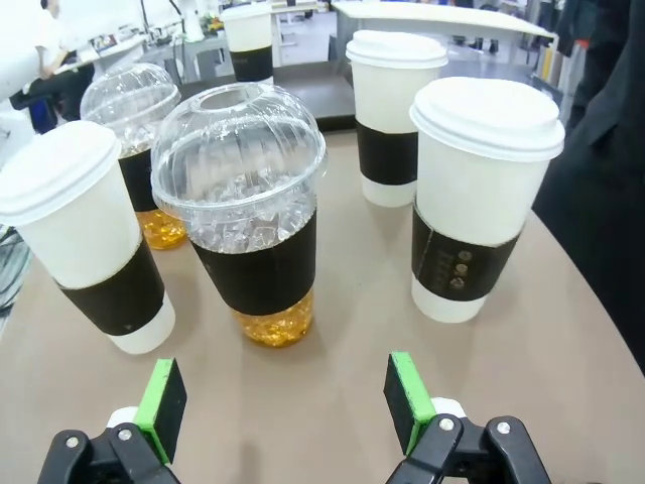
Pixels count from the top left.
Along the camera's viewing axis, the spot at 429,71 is 26.6 cm out.
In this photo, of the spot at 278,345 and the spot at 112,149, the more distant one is the spot at 278,345.
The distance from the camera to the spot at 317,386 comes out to 24.0 cm.
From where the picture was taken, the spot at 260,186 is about 15.1 cm away.
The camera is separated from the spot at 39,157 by 16.2 cm.
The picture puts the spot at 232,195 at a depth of 14.9 cm.
